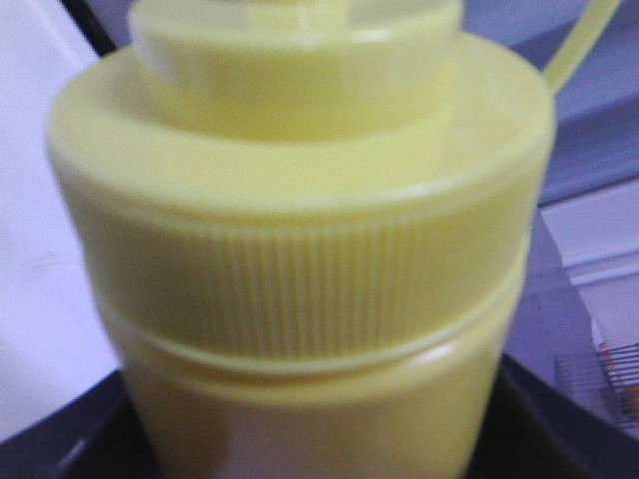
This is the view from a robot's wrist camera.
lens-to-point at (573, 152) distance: 0.881 meters
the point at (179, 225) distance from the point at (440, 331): 0.037 meters
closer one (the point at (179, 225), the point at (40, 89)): the point at (179, 225)
